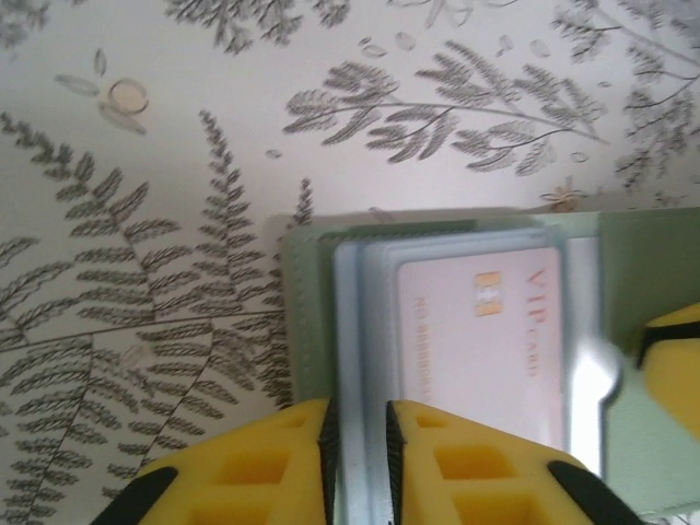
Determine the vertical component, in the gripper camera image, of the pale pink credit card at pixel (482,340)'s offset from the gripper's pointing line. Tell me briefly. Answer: Nudge it 0.4 cm up.
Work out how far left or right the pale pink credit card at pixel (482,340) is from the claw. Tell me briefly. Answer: For the pale pink credit card at pixel (482,340): 3.3 cm to the right.
